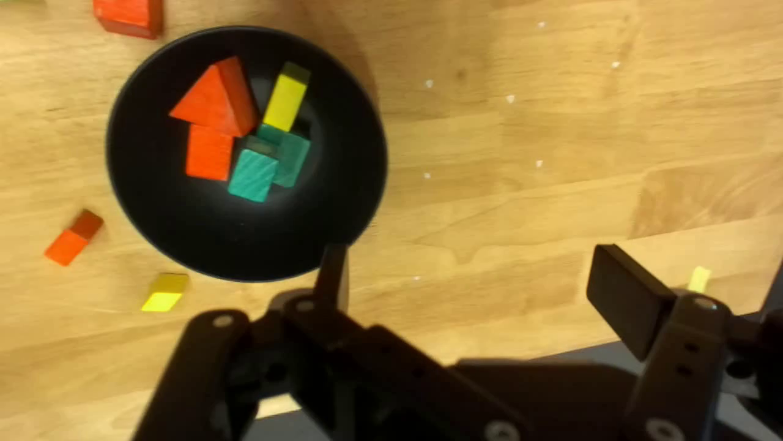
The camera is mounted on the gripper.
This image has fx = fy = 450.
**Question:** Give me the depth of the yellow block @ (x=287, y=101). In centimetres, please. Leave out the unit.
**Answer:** 30

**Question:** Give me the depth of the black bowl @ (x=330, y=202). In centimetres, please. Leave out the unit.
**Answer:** 35

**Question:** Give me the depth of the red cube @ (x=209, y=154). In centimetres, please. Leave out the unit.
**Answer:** 30

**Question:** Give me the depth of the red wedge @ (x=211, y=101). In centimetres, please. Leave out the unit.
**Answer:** 28

